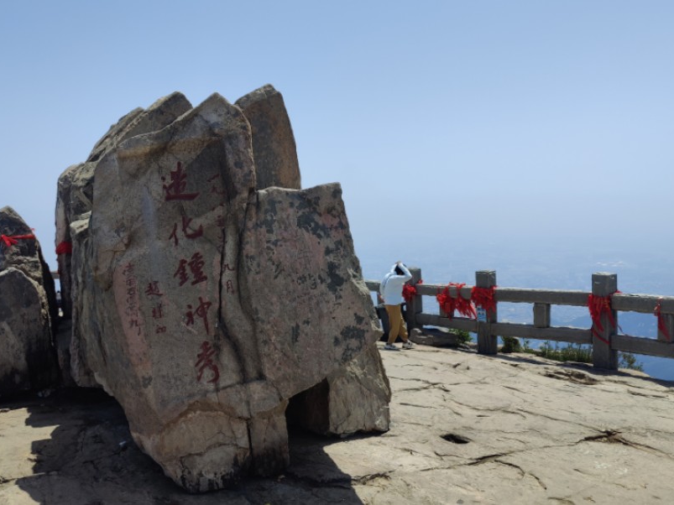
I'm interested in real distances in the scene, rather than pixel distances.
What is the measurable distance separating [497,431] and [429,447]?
2.55ft

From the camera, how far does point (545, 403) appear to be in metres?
6.38

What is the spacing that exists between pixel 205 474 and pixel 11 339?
2.98 m

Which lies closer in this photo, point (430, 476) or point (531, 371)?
point (430, 476)

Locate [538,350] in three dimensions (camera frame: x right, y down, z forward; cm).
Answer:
(304, 148, 948)

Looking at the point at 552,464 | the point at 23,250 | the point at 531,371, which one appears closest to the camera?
the point at 552,464

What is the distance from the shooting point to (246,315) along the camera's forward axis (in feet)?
14.3

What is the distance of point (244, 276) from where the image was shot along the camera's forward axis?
435 centimetres

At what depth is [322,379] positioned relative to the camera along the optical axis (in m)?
4.90

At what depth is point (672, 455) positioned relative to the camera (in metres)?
5.03

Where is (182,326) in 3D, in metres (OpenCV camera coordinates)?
(-1.03, 0.49, 4.19)

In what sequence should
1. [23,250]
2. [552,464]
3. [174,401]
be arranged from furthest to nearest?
[23,250], [552,464], [174,401]

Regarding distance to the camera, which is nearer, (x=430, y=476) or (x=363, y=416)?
(x=430, y=476)

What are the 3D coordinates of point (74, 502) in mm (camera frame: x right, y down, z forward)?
(-1651, 1569, 3968)

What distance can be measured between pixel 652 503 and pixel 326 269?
270cm

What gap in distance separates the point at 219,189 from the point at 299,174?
1244 millimetres

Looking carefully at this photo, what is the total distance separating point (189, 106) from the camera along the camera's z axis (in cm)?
560

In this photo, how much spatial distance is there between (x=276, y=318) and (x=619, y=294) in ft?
17.5

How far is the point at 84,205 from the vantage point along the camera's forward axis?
6080mm

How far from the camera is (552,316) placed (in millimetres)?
8600

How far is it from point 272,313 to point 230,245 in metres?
0.56

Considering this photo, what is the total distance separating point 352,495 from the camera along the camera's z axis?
4.18 m
